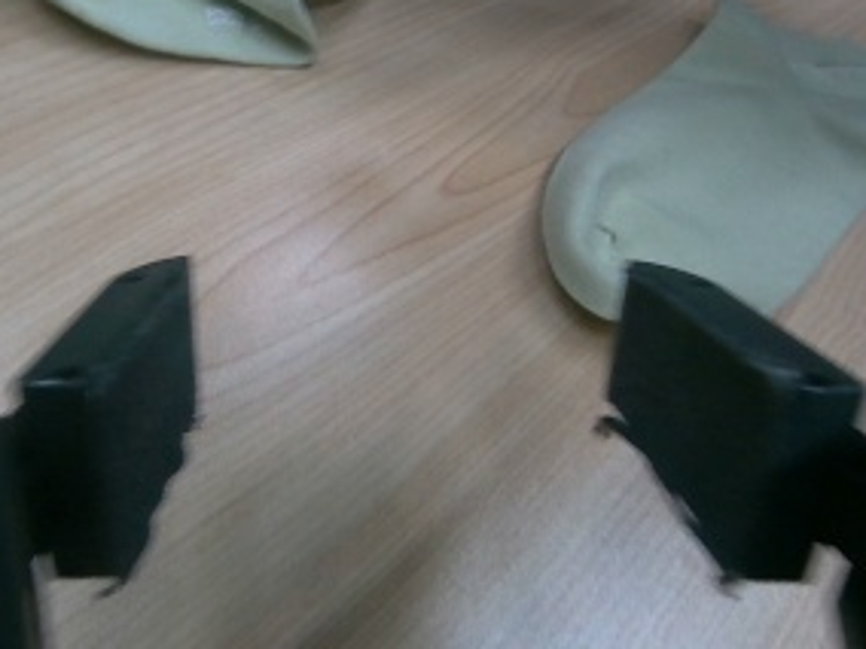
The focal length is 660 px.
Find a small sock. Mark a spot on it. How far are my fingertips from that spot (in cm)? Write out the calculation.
Where the fingertips would meet: pixel (401, 327), depth ≈ 11.4 cm
Small sock: pixel (718, 178), depth ≈ 19.4 cm
Forward = object depth - fingertip depth = 19.4 - 11.4 = 8.0 cm
Right of the fingertips ≈ 10.0 cm
Down from the fingertips ≈ -3.9 cm
Total distance = sqrt(forward^2 + right^2 + down^2) = sqrt(8.0^2 + 10.0^2 + (-3.9)^2) = 13.4 cm
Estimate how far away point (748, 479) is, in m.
0.069
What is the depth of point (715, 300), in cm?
8.4
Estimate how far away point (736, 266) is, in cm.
17.5
